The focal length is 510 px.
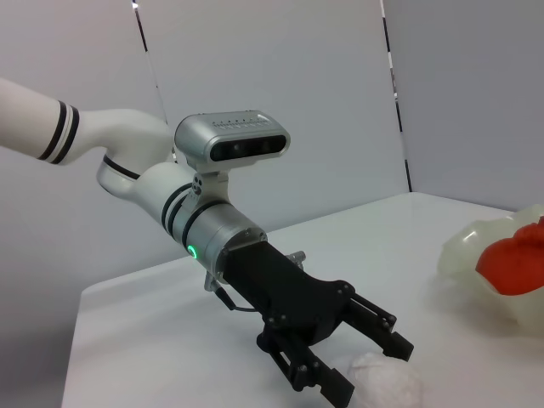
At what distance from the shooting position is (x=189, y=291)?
68.2cm

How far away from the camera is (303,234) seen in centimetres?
83.7

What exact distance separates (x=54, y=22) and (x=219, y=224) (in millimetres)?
501

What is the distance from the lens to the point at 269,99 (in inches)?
33.35

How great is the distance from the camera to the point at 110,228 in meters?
0.815

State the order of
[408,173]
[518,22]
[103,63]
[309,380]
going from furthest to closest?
[408,173], [103,63], [518,22], [309,380]

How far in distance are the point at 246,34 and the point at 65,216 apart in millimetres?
398

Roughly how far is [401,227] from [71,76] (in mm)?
533

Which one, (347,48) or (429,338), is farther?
(347,48)

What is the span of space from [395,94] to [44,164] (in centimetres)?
58.3

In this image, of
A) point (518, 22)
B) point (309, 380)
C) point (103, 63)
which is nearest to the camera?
point (309, 380)

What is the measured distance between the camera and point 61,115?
46.4 centimetres

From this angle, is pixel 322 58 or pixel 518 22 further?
pixel 322 58

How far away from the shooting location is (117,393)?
46.5cm

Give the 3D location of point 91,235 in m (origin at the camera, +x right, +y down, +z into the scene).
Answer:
(-0.291, 0.048, 0.809)

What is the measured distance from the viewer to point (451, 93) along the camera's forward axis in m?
0.768

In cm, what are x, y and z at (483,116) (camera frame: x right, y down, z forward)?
(28.6, -12.4, 72.2)

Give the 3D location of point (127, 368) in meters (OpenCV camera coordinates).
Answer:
(-0.146, 0.159, 0.507)

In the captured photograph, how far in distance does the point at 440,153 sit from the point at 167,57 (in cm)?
45.7

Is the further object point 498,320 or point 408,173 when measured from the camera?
point 408,173

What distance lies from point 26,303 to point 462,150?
2.312ft

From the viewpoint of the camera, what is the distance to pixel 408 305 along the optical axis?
515 millimetres

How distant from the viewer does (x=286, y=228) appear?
89.1 cm
